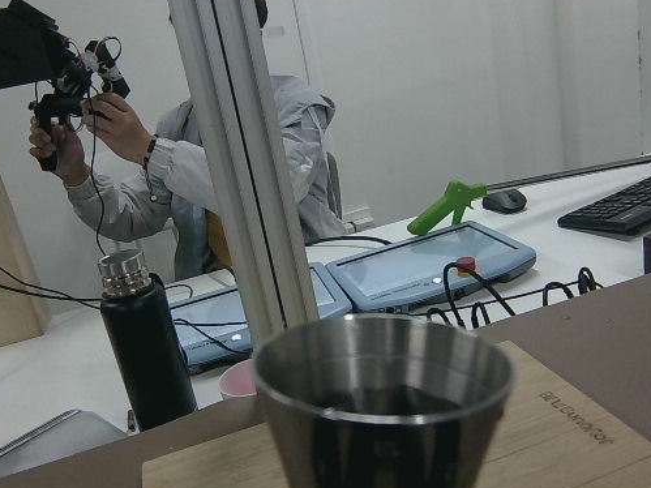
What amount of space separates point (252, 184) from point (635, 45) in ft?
6.554

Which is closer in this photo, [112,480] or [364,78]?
[112,480]

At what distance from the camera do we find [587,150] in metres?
2.353

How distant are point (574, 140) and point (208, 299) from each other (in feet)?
6.136

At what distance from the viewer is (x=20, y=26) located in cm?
95.3

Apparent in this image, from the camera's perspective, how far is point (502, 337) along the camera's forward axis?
0.587 metres

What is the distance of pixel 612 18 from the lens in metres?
2.081

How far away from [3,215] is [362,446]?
3.417 ft

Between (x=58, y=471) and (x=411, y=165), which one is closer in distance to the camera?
(x=58, y=471)

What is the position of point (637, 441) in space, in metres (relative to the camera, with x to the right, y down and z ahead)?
(0.204, 0.130, 0.399)

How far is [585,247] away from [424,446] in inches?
36.42

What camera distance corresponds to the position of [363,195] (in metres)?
2.656

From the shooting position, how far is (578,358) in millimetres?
532

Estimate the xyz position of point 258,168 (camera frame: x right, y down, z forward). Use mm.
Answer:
(-53, -60, 486)

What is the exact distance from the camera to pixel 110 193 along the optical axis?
1298 mm

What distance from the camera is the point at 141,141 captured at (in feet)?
3.513

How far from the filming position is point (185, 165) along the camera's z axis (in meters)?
1.055

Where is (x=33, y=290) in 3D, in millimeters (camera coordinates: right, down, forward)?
(-523, 83, 1085)

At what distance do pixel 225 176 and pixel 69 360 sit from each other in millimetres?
639

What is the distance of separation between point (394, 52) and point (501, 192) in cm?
141.8

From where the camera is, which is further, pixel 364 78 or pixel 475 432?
pixel 364 78

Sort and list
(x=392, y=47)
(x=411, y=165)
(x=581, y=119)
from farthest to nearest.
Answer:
(x=411, y=165)
(x=392, y=47)
(x=581, y=119)

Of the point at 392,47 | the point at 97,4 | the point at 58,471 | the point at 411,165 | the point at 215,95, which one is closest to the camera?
the point at 215,95
